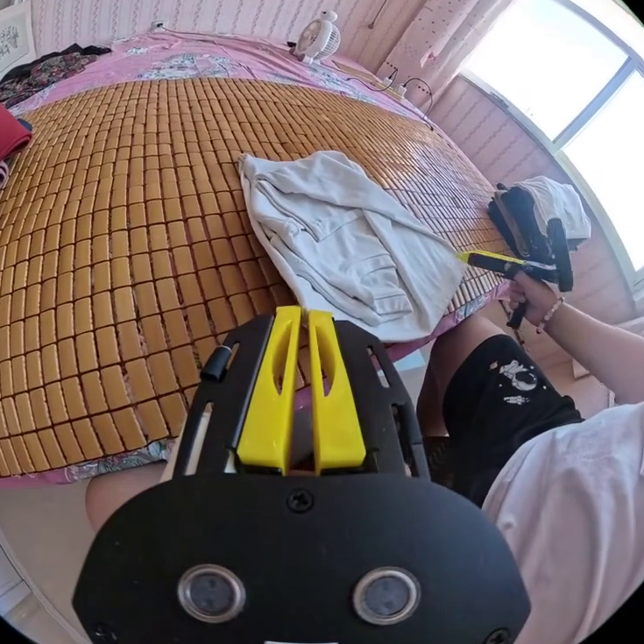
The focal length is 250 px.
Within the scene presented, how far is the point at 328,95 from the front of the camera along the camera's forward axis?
0.610m

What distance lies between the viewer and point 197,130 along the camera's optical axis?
330mm

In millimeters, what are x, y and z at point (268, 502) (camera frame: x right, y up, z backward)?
(-12, -41, -47)

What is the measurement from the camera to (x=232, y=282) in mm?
260

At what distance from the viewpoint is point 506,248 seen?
635 mm

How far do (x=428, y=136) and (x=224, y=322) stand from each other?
1.127 meters

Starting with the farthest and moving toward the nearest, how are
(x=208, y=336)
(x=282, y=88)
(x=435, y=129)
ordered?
(x=435, y=129) > (x=282, y=88) > (x=208, y=336)

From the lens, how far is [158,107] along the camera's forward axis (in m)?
0.321

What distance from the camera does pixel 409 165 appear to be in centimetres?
57.2

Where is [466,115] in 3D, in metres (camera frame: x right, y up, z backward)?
(1.038, 1.409, -1.167)

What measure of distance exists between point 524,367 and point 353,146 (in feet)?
1.908

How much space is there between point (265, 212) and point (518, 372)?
0.454 metres

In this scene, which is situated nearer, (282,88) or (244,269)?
(244,269)

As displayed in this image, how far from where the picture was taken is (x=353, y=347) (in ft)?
0.322

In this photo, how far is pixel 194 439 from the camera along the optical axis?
0.063 metres

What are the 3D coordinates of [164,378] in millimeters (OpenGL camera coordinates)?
(-144, -55, -197)

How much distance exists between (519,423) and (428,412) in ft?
0.913

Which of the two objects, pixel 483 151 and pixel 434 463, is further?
pixel 483 151

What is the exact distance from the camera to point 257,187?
11.40 inches

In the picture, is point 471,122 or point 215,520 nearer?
point 215,520

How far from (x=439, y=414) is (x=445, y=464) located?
0.527 feet

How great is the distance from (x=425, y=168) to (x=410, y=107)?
0.773 meters

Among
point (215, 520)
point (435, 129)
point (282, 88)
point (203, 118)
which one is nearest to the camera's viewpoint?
point (215, 520)
